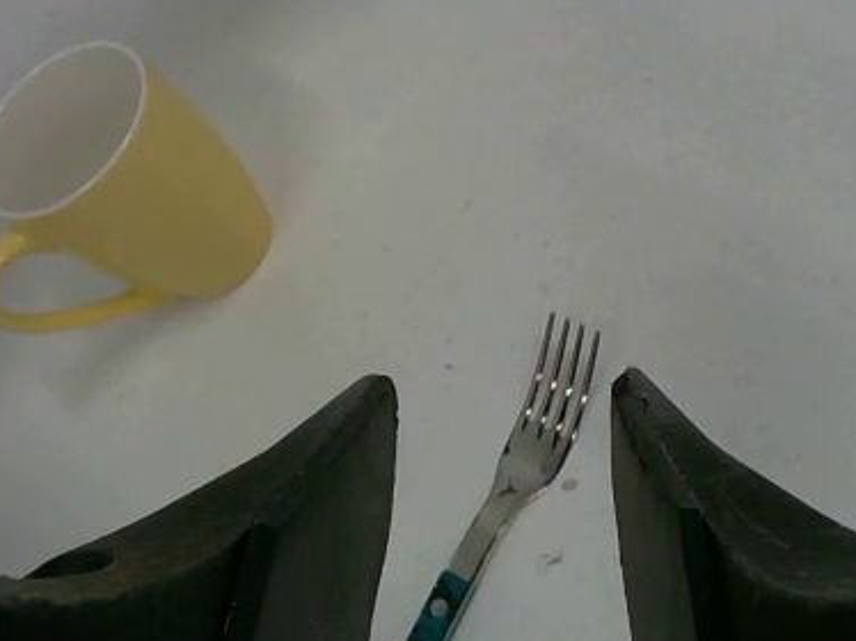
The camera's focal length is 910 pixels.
Would the claim 'the fork @ (x=545, y=429) sits to the left of the yellow handle @ (x=12, y=246) from the camera's view' be a mistake? Yes.
To approach the yellow mug @ (x=159, y=214) from the side facing the yellow handle @ (x=12, y=246), do I come in from the left or right, in the camera view? Left.
If the yellow mug @ (x=159, y=214) and the fork @ (x=545, y=429) exchange spots in this image, where does the fork @ (x=545, y=429) sit relative to the yellow mug @ (x=159, y=214), right or left? Left.
Sweeping upward from the bottom border of the picture, would the yellow handle @ (x=12, y=246) be reached after the fork @ (x=545, y=429)? Yes.
